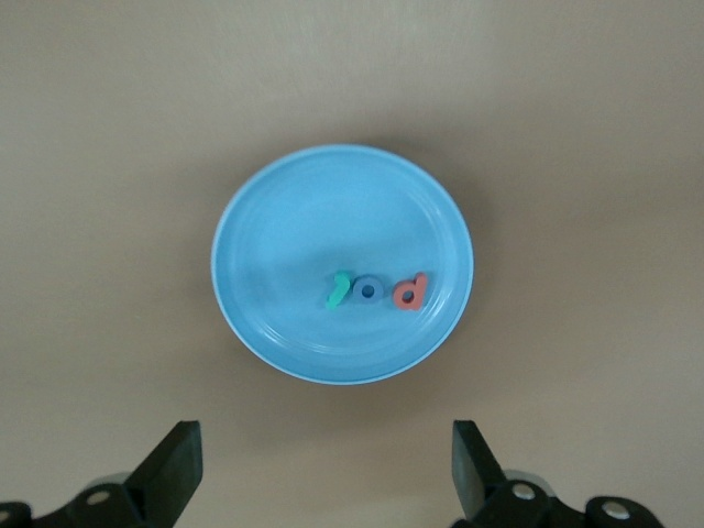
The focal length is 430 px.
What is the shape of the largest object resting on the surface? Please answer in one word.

Round

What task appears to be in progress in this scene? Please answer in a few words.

Arranging letters on a plate

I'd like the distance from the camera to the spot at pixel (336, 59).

29.1 centimetres

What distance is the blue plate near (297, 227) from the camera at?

33.0 centimetres

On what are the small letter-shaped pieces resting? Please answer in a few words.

On the blue plate

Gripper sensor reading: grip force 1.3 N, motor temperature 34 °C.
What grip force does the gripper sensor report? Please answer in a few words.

1.3 N

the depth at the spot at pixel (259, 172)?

29.2 centimetres

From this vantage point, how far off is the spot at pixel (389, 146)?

31.5 centimetres

